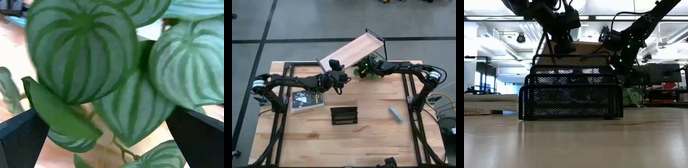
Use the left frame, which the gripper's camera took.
Q1. In the gripper's frame, what's the up/down move from the current aim to the leaves at <85, 56>? A rough figure will do.
A1. Up by 44 mm

